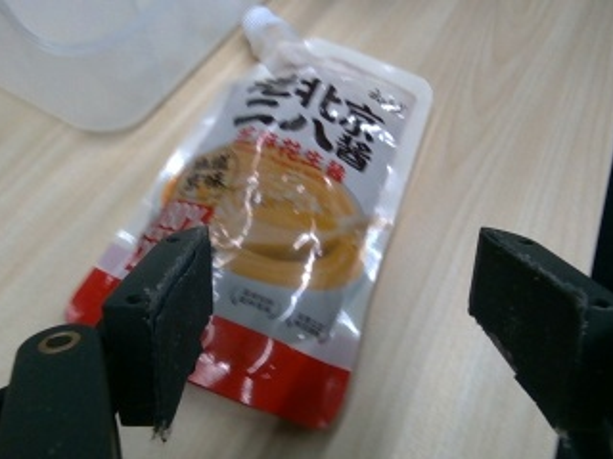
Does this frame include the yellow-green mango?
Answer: No
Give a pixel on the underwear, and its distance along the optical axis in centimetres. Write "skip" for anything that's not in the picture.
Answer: skip
